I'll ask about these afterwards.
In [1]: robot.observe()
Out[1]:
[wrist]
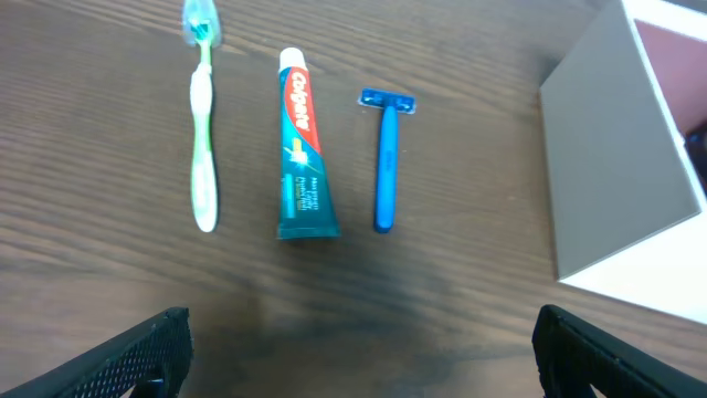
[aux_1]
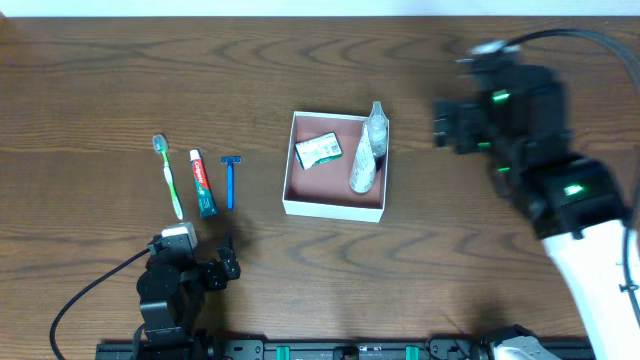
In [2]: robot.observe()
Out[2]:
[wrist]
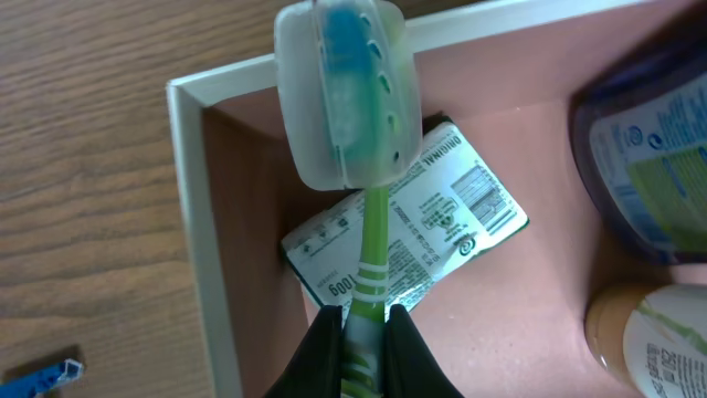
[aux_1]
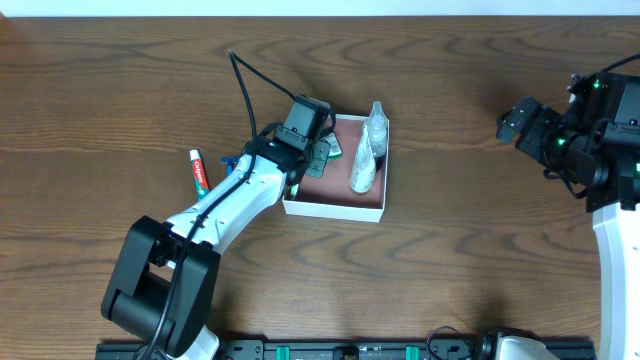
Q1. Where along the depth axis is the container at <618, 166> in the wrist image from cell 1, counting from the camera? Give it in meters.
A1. 0.197 m, roughly.

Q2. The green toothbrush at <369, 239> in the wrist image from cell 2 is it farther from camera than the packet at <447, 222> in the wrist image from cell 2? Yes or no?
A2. No.

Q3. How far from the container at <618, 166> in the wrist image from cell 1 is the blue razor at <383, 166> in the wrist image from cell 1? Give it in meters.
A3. Looks like 0.132 m.

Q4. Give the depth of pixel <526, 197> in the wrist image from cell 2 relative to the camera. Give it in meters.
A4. Around 0.165 m.

